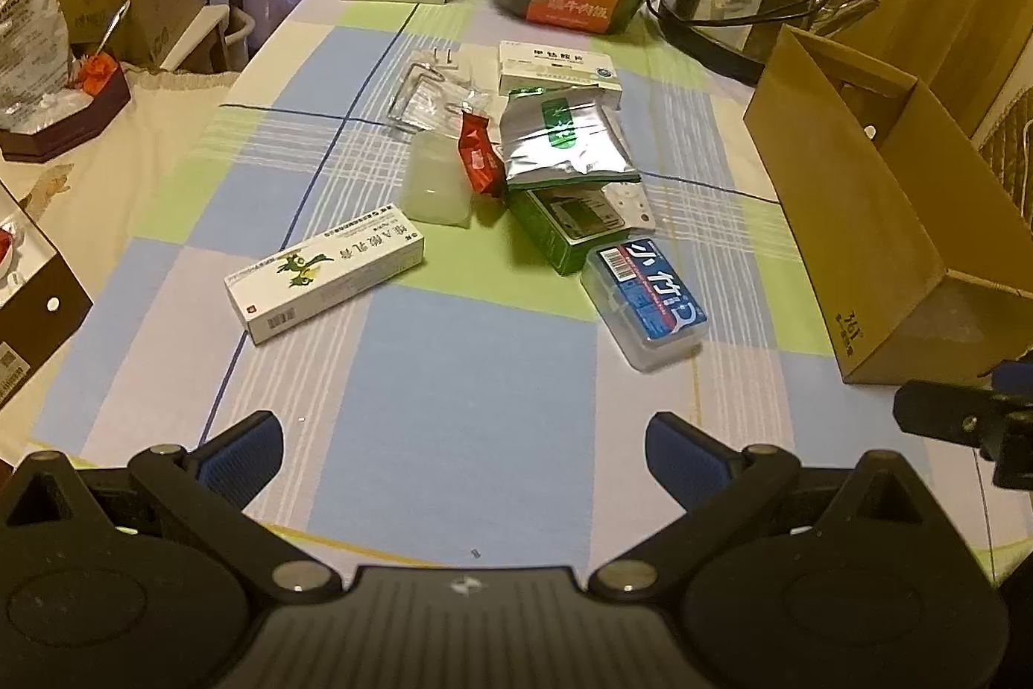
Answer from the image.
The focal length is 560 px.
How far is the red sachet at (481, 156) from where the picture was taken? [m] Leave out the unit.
0.389
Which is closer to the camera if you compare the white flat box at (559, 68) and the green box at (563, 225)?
green box
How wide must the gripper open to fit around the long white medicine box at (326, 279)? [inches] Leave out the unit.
1.8
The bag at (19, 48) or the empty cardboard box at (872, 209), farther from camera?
bag
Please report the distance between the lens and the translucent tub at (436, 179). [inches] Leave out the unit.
16.8
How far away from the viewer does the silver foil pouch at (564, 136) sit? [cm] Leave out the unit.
34.6
